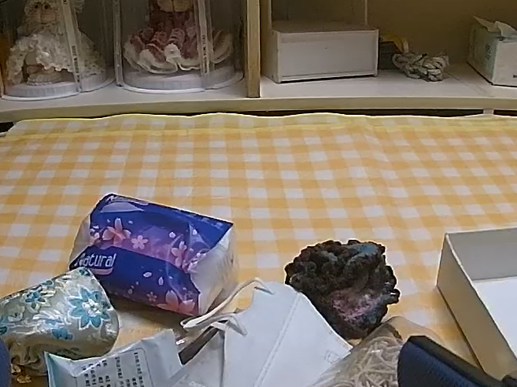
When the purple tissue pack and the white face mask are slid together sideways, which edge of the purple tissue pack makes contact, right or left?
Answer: right
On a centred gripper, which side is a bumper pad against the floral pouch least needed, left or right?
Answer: right
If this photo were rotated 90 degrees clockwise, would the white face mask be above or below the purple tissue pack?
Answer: below
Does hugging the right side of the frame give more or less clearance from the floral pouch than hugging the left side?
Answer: more
